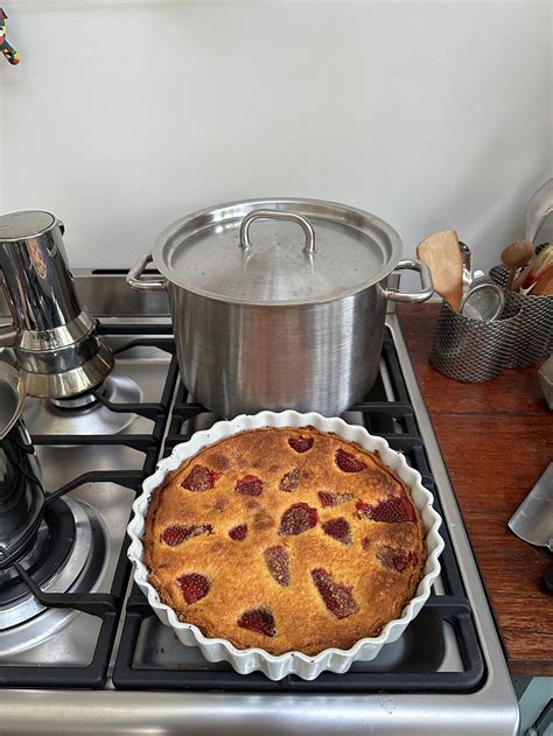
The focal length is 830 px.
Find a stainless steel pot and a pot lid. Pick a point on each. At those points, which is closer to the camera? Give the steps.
Stainless steel pot: at (279, 302), depth ≈ 79.5 cm
Pot lid: at (277, 251), depth ≈ 88.9 cm
Compare the depths: 79.5 < 88.9
Closer: stainless steel pot
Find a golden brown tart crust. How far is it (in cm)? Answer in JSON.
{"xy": [284, 541], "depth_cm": 75.7}
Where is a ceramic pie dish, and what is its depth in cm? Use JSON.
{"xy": [257, 653], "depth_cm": 66.3}
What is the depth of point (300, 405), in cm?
87.6
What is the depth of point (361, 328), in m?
0.847
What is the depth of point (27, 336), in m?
0.935
